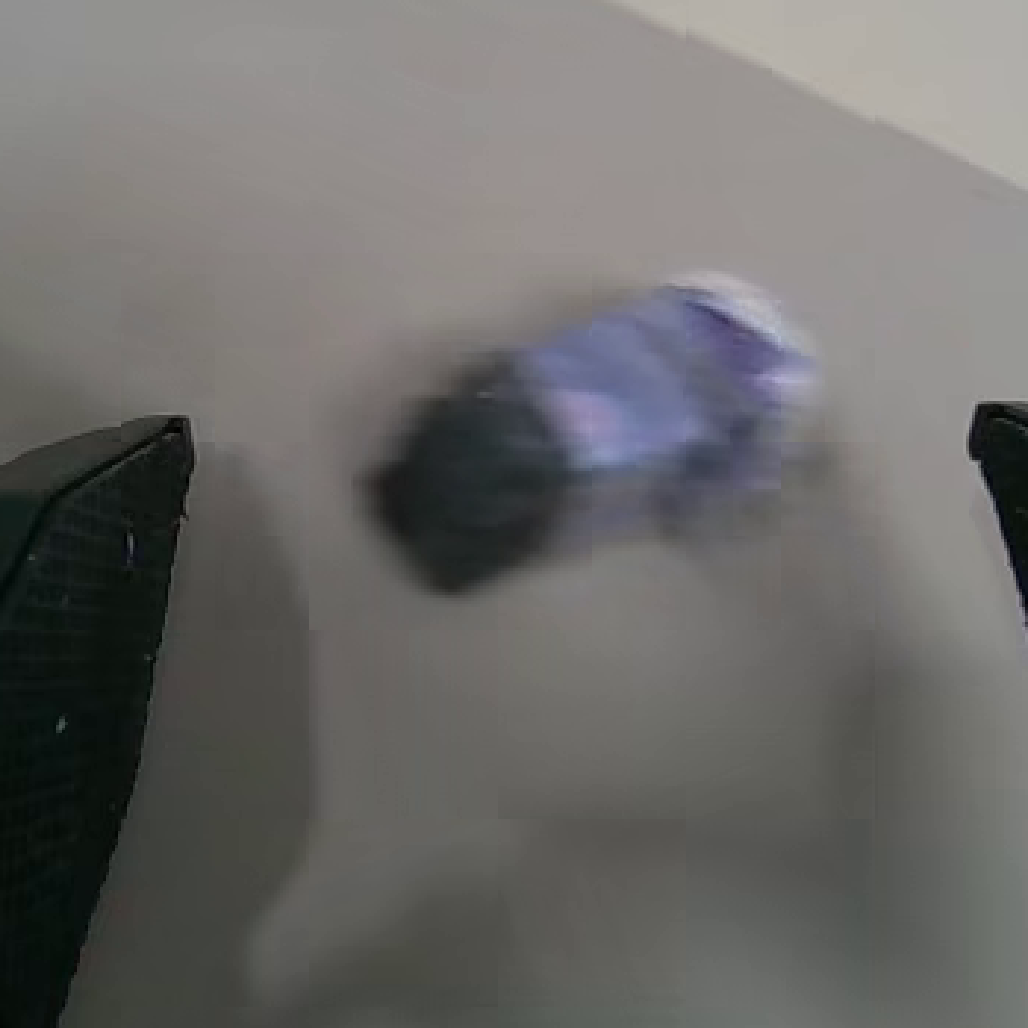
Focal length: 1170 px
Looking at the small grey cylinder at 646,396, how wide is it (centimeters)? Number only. 1.9
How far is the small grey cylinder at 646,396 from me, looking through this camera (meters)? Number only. 0.099
